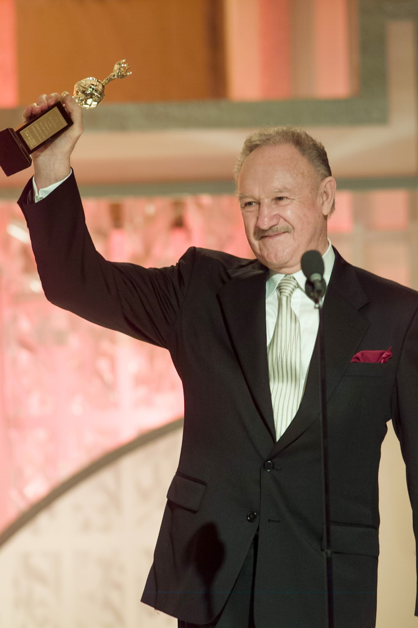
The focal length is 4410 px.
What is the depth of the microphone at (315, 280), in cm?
886.4
